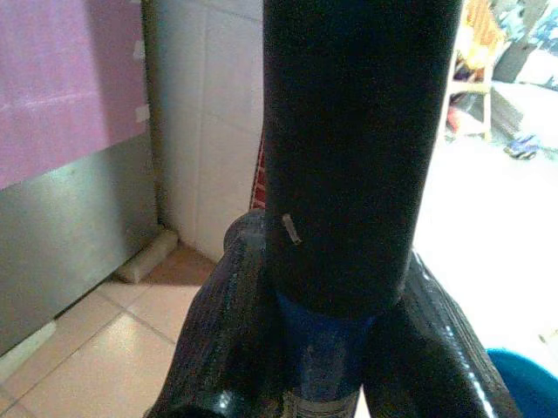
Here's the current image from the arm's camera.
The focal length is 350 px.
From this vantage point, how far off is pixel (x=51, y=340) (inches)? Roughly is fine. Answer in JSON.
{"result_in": 35}

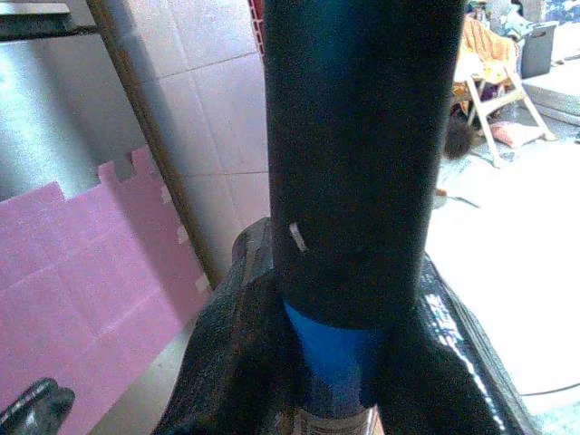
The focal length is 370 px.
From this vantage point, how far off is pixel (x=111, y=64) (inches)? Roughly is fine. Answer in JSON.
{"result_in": 30}

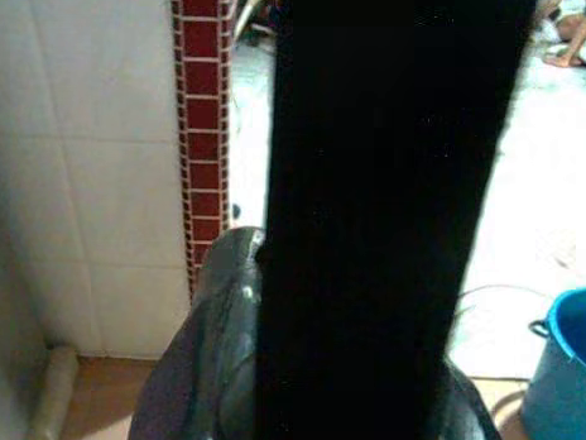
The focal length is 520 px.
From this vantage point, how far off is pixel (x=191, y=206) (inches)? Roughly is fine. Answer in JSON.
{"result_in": 32}

